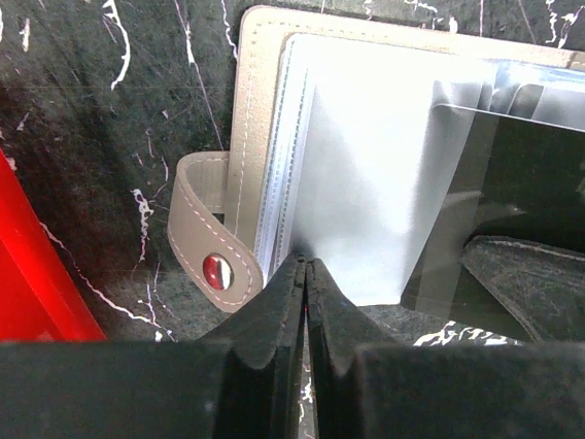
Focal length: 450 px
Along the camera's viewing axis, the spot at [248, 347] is 7.6 cm out.
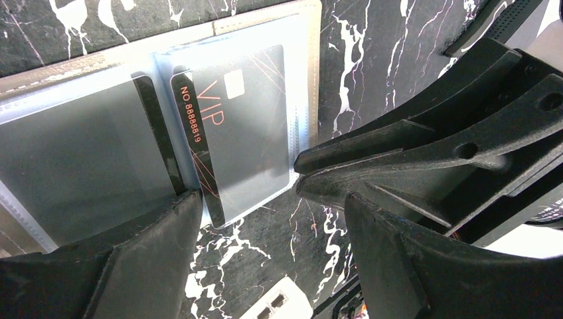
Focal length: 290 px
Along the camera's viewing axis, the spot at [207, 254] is 18.3 cm out.
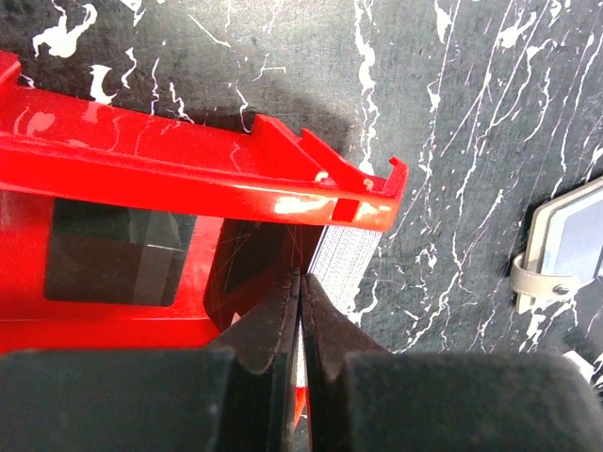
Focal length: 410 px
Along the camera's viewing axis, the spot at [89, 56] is 13.7 cm out.
